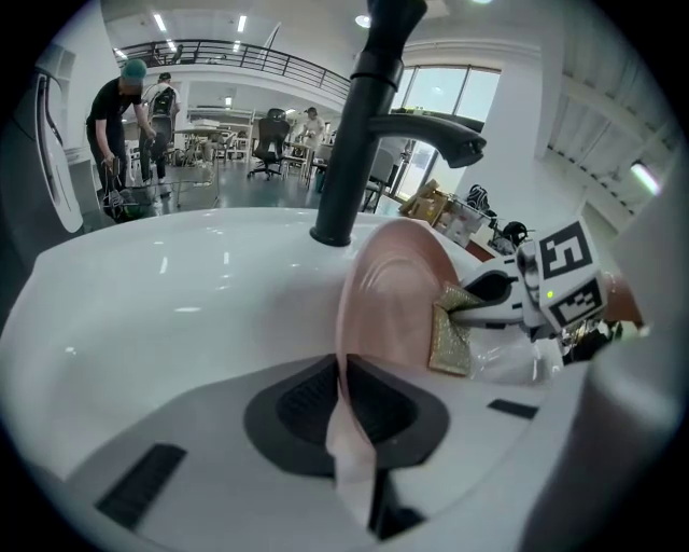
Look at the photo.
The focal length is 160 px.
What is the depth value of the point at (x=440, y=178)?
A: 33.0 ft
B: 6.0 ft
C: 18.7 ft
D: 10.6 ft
D
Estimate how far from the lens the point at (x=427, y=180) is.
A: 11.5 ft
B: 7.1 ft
A
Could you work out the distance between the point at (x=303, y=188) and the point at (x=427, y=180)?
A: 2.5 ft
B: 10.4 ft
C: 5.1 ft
B
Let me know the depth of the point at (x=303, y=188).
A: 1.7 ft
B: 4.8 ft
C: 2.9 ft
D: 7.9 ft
D
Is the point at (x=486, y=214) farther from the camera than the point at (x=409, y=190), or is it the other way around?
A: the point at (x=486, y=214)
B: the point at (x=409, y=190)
B
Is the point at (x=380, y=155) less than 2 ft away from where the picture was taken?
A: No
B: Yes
A
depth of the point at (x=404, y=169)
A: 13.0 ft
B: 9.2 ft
A
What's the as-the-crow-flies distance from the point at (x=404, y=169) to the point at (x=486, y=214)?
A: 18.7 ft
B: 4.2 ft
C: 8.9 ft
C
